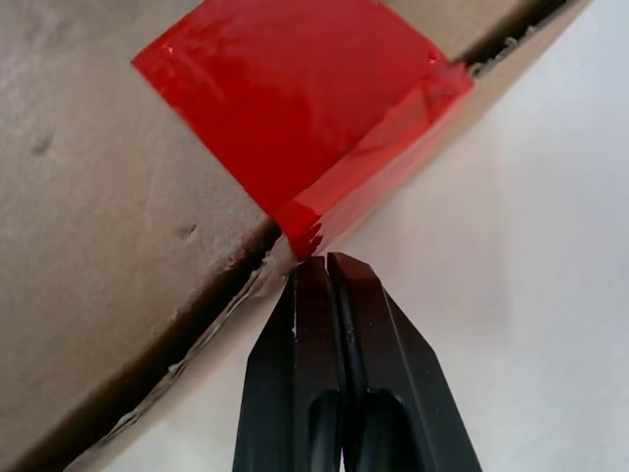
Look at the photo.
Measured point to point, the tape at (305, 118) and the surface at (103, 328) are 2 inches apart.
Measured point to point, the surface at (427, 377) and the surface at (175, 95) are 3 inches apart.
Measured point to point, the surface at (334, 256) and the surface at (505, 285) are 3 inches apart.
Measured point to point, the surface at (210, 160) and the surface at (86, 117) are 1 inch apart.
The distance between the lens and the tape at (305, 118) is 3 inches.
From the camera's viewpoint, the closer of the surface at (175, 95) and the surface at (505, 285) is the surface at (175, 95).
